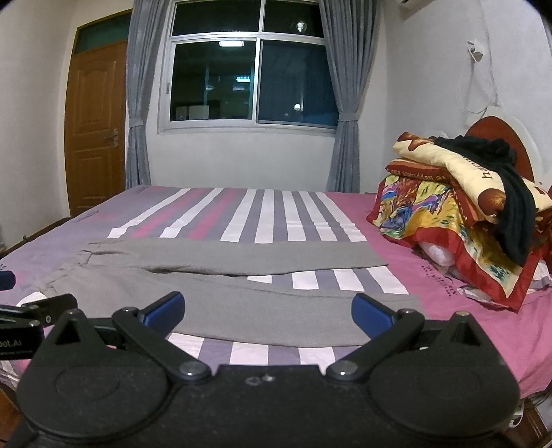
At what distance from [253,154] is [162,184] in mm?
879

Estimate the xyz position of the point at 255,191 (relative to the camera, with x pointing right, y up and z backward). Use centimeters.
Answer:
(-9.8, 25.8, -147.7)

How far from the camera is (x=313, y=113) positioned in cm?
212.3

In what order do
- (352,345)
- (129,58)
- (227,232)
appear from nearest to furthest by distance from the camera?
1. (352,345)
2. (227,232)
3. (129,58)

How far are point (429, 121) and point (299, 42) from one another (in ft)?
4.590

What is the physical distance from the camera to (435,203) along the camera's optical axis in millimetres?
698

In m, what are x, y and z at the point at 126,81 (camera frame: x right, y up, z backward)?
(-1.288, 1.360, -1.681)

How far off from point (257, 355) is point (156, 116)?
2.308 meters

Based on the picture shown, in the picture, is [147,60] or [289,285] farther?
[147,60]

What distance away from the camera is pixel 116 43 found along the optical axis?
163.0cm

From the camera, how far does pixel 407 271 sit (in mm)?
651

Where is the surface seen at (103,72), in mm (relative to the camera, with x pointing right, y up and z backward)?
(-1665, 1616, -1717)

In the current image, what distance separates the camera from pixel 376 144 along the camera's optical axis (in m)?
2.159

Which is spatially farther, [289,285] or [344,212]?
[344,212]

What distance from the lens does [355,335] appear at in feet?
1.358

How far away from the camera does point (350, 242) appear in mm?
813

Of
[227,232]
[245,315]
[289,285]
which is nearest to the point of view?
[245,315]

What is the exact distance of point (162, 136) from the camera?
2.047 meters

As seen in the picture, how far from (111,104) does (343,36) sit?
224.8 centimetres

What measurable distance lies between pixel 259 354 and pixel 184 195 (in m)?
1.144

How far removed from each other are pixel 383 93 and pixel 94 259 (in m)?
2.523

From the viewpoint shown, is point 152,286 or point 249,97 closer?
point 152,286

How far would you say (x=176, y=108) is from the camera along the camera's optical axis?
203.2 cm
